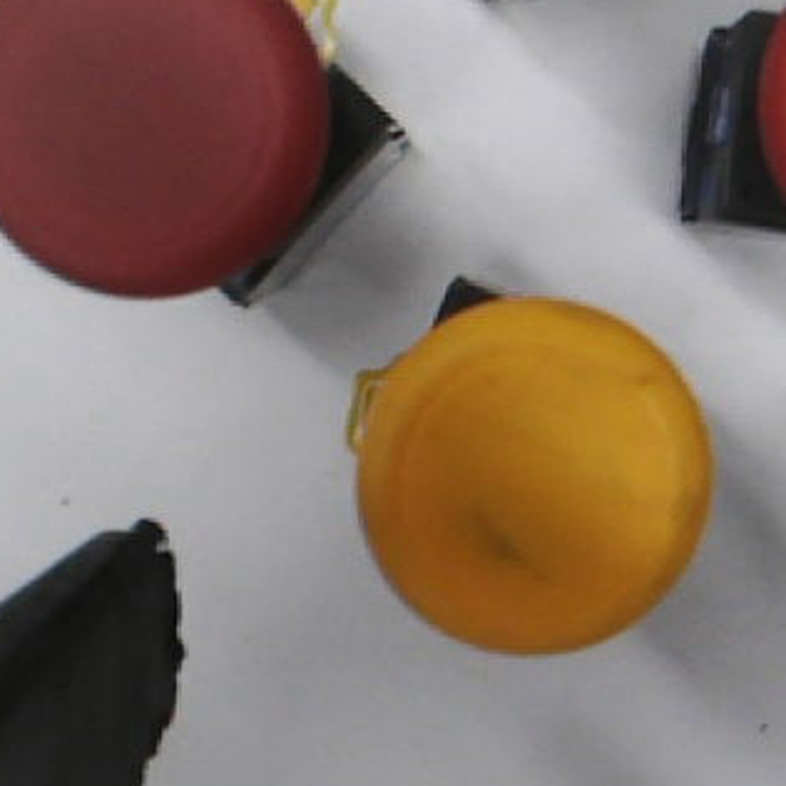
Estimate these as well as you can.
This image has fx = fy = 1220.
Operator: If the image were spun a whole turn in its own plane, would the red button at (143, 85) lie to the left or right of the outer yellow button at (536, 441)?
Robot: Left.
Operator: To reach the red button at (143, 85) from the image centre, should the gripper move towards or away from the image's left edge?
Robot: Towards.
